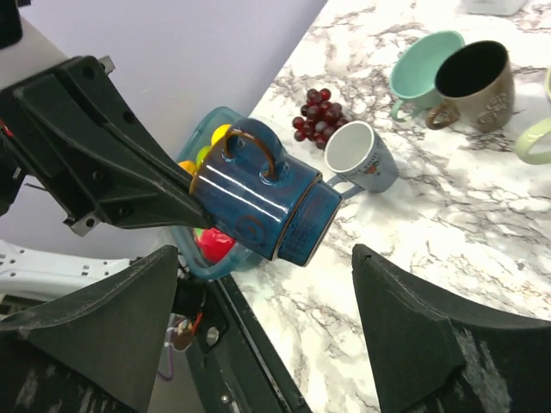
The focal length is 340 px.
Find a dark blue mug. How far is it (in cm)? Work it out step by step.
Position in the image: (267, 200)
Opposite edges: (211, 149), (319, 244)
Size in the image = √((319 - 211)² + (244 - 149)²) = 144 px
Real size ≈ 8.2 cm
Distance from the camera = focal length · real size / size in the image = 340 · 8.2 / 144 = 19.4 cm
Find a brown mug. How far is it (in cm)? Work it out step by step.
Position in the image: (463, 83)
Opposite edges: (469, 125), (473, 43)
Size in the image = √((473 - 469)² + (125 - 43)²) = 82 px
Real size ≈ 8.2 cm
Distance from the camera = focal length · real size / size in the image = 340 · 8.2 / 82 = 34.0 cm
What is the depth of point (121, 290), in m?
0.095
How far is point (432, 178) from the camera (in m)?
0.411
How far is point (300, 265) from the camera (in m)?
0.200
